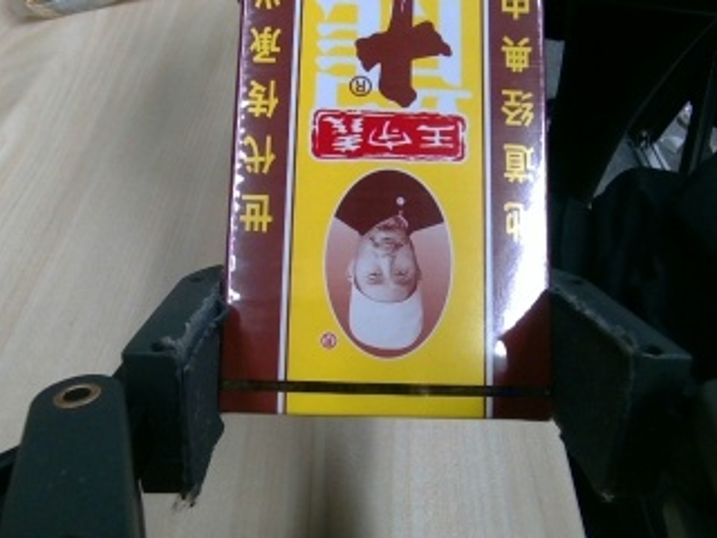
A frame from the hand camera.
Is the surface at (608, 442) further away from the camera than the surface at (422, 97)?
No.
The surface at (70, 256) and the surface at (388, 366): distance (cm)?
14.8 cm.
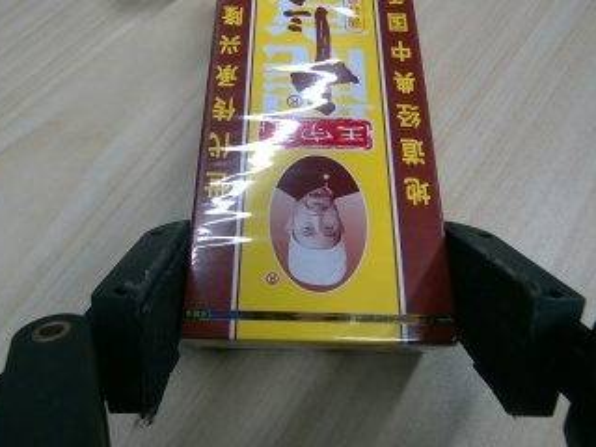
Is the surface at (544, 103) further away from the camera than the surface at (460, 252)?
Yes.
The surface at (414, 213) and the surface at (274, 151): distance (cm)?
3.3 cm.
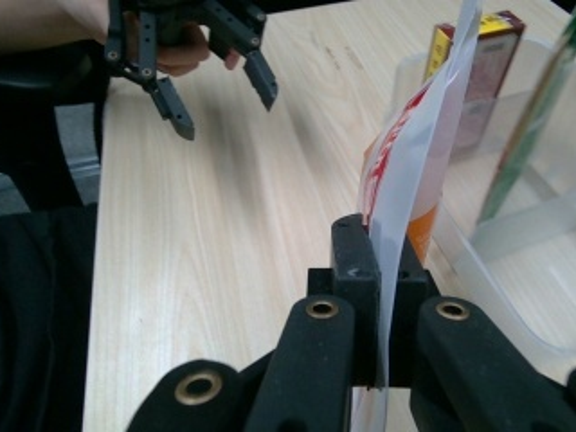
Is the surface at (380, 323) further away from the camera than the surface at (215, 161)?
No.
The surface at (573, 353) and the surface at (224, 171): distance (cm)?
30.1 cm.
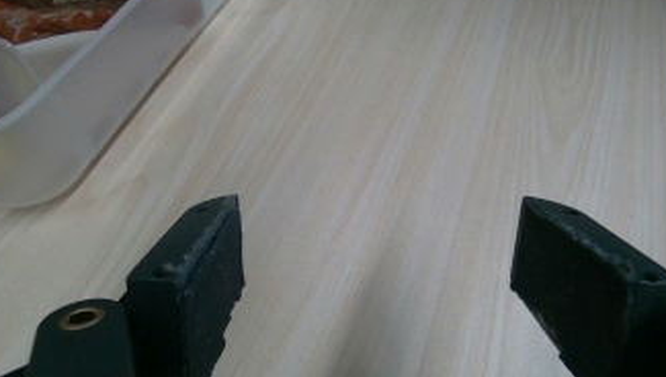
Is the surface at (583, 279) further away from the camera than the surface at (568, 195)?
No.
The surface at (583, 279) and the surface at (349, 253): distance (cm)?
10.5 cm.
